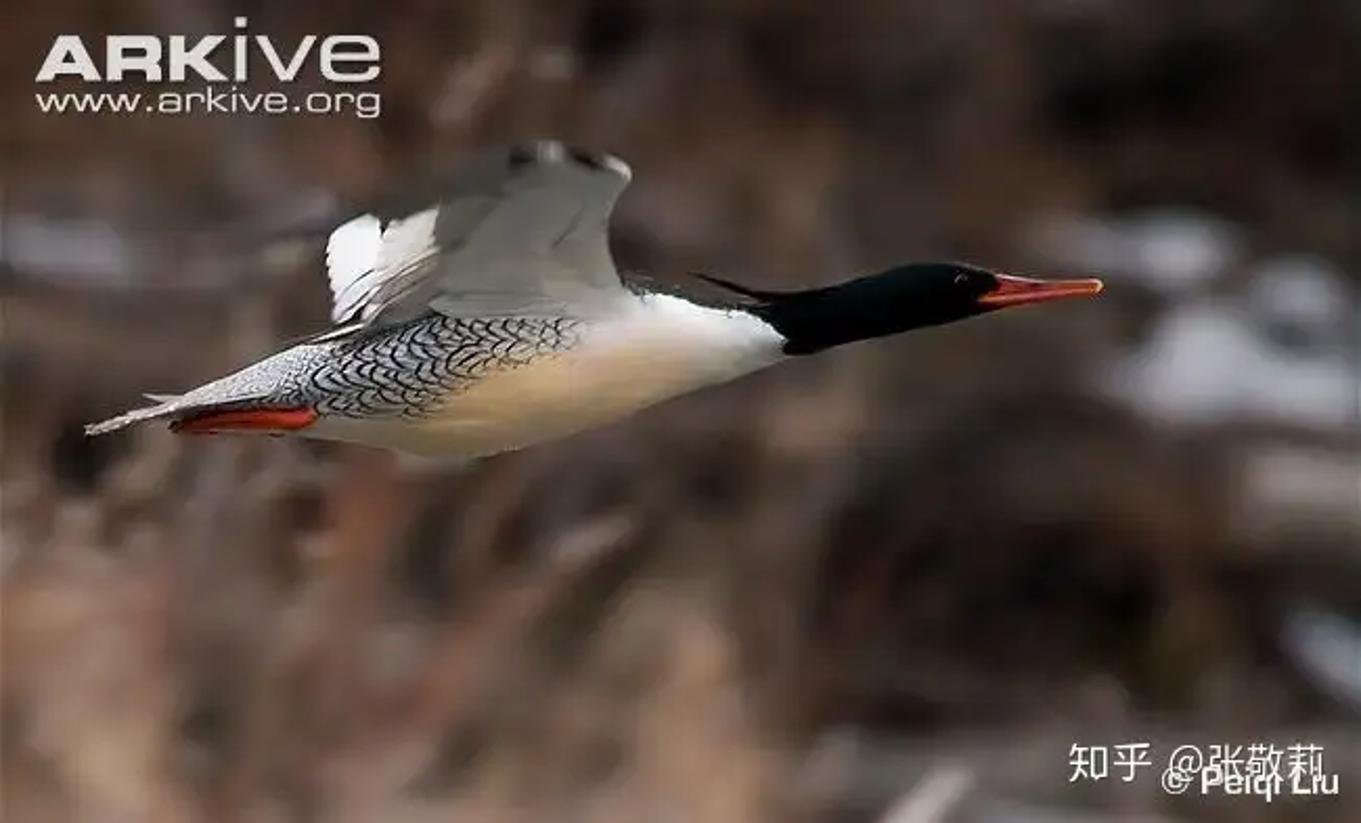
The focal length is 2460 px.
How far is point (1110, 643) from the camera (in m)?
1.53
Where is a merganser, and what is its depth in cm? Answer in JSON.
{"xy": [539, 317], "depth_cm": 136.7}
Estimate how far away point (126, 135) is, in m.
1.48
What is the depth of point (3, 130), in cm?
148.1
